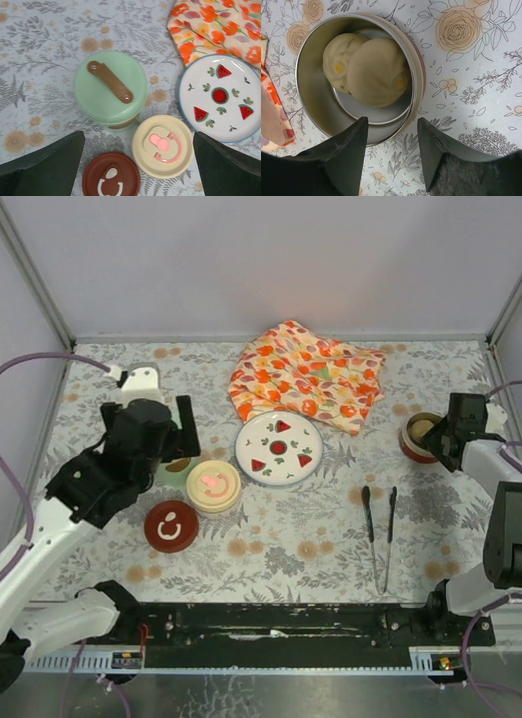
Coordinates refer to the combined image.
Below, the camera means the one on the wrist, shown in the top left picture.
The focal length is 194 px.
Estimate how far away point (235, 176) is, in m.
0.085
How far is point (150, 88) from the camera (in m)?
0.442
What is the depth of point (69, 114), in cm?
41.6
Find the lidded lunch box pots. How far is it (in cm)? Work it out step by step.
Location: (110, 85)
Endpoints: (76, 71), (143, 106)
Apparent span = √((143 − 76)² + (106 − 71)²) = 76 px
True span ≈ 10.6 cm
Distance from the camera = focal length × true span / apparent span = 194 × 10.6 / 76 = 27.1 cm
